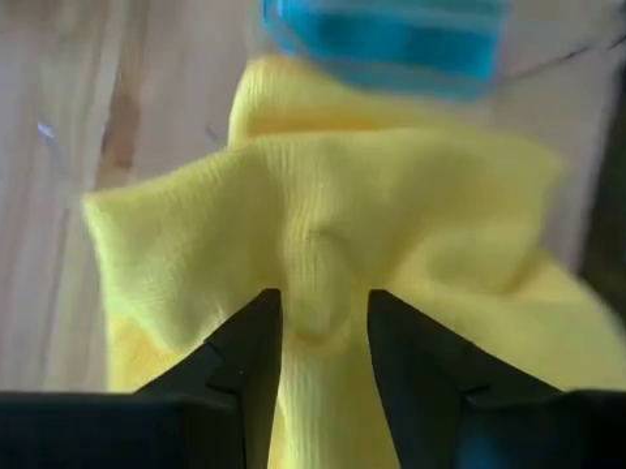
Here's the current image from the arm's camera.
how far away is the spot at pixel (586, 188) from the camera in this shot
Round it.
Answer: 19 cm
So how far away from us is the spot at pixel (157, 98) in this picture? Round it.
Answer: 19 cm
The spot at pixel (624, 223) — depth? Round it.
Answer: 19 cm
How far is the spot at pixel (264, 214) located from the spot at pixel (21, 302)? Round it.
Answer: 14 cm
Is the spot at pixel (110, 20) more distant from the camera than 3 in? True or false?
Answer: true
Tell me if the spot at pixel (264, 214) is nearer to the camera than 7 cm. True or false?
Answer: false
